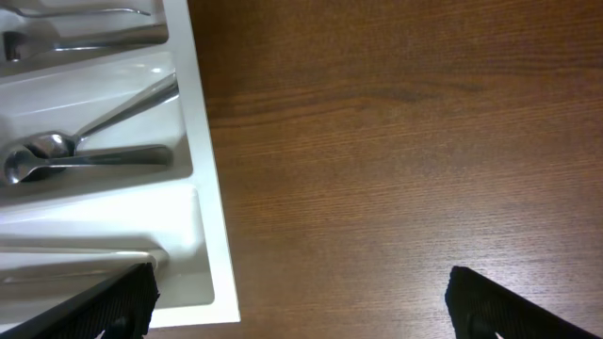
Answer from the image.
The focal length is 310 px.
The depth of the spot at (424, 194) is 26.8 centimetres.
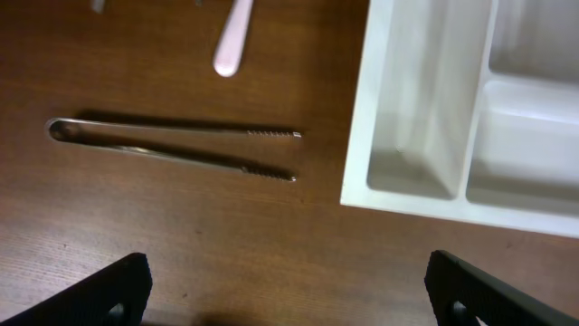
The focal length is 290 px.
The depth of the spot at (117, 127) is 27.5 centimetres.
